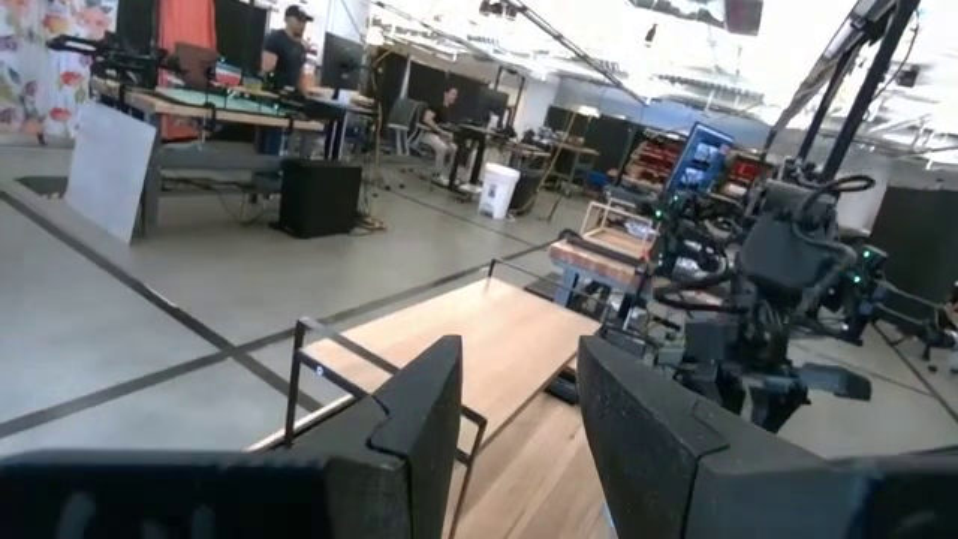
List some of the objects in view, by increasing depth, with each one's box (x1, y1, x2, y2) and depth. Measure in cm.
- wooden desk: [302, 278, 599, 533], 59.3 cm
- wooden desk: [458, 394, 609, 539], 59.3 cm
- wooden desk: [548, 229, 651, 305], 184.8 cm
- wooden desk: [91, 78, 325, 132], 279.4 cm
- white board: [64, 102, 156, 244], 297.6 cm
- black box: [275, 159, 362, 238], 366.7 cm
- black computer monitor: [320, 33, 364, 99], 426.3 cm
- white bucket: [479, 163, 521, 220], 519.3 cm
- black computer monitor: [469, 87, 509, 126], 519.9 cm

